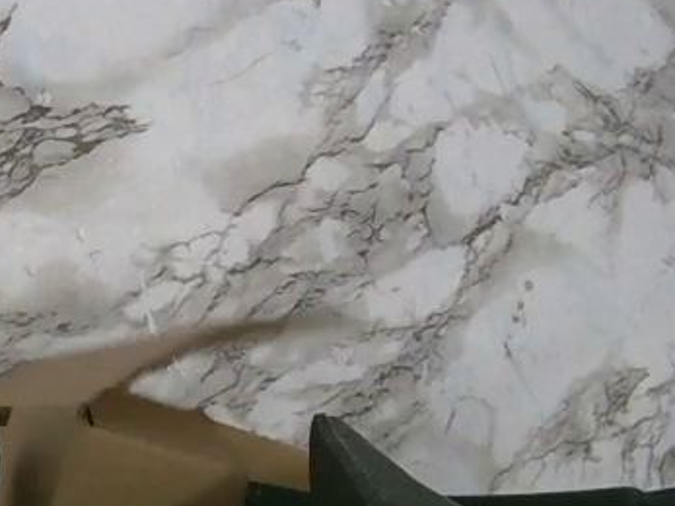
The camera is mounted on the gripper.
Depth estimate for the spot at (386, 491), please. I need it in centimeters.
approx. 10.5 centimeters
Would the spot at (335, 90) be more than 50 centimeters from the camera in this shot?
no
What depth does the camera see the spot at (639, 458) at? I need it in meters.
approx. 0.453 meters
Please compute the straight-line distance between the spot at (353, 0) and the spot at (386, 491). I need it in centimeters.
approx. 29.7 centimeters
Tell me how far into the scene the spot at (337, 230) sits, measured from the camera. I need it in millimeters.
approx. 343 millimeters
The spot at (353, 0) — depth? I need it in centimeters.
approx. 37.0 centimeters
